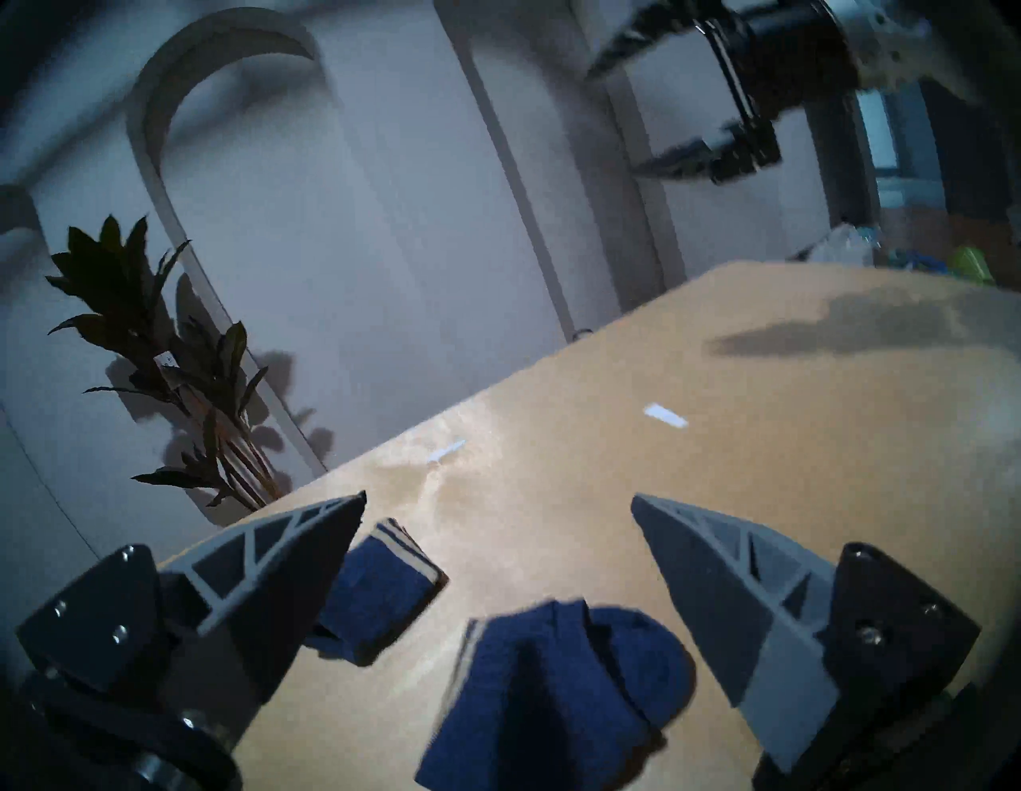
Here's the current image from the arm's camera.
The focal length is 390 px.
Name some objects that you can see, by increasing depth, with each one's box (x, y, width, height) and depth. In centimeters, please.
navy blue sock: [416, 600, 277, 191]; 15.5 cm
navy blue sock: [304, 519, 141, 147]; 24.3 cm
white tape piece: [643, 403, 45, 25]; 32.7 cm
green leafy plant: [47, 216, 234, 295]; 125.8 cm
clear plastic bag: [807, 224, 68, 43]; 130.2 cm

